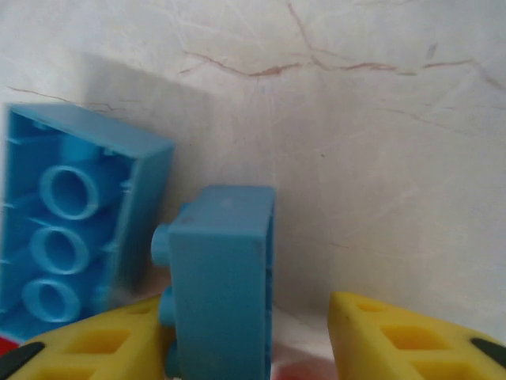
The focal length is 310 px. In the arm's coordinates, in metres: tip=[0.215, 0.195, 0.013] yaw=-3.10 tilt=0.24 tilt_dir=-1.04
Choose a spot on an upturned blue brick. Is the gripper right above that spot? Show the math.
Upturned blue brick: at (70, 237)
Spot straight below the gripper: (254, 308)
Gap right in the picture ≈ -0.041 m
Gap up in the picture ≈ 0.029 m
Picture right, in the arm's axes = (cos(yaw), sin(yaw)) = (cos(-3.10), sin(-3.10)) = (-0.999, -0.042)
Picture up, in the arm's axes = (-sin(yaw), cos(yaw)) = (0.042, -0.999)
Move = gap right × picture right + gap up × picture up = -0.041 × (-0.999, -0.042) + 0.029 × (0.042, -0.999) = (0.042, -0.027) m
New position = tip + move = (0.215, 0.195) + (0.042, -0.027) = (0.257, 0.168) m
Length of the move = √(0.042² + (-0.027)²) = 0.050 m
Lined up (within 0.02 m)? 0.050 ≥ 0.02, so no
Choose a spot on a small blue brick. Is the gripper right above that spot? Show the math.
Small blue brick: at (221, 278)
Spot straight below the gripper: (254, 308)
Gap right in the picture ≈ -0.003 m
Gap up in the picture ≈ 0.024 m
Picture right, in the arm's axes = (cos(yaw), sin(yaw)) = (cos(-3.10), sin(-3.10)) = (-0.999, -0.042)
Picture up, in the arm's axes = (-sin(yaw), cos(yaw)) = (0.042, -0.999)
Move = gap right × picture right + gap up × picture up = -0.003 × (-0.999, -0.042) + 0.024 × (0.042, -0.999) = (0.004, -0.024) m
New position = tip + move = (0.215, 0.195) + (0.004, -0.024) = (0.219, 0.171) m
Length of the move = √(0.004² + (-0.024)²) = 0.024 m
Lined up (within 0.02 m)? 0.024 ≥ 0.02, so no
